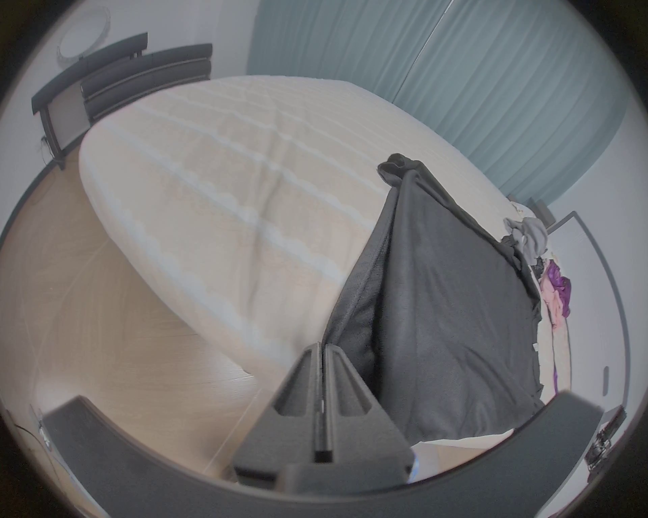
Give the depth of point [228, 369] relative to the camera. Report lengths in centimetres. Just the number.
39.9
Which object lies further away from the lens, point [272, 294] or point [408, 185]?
point [408, 185]
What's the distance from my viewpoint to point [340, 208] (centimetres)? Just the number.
18.5
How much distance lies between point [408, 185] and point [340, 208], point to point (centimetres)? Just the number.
11.8
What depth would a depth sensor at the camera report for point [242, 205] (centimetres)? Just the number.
14.8
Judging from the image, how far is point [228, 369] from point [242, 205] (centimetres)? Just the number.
47.4
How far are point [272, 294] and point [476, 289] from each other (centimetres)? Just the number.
25.3
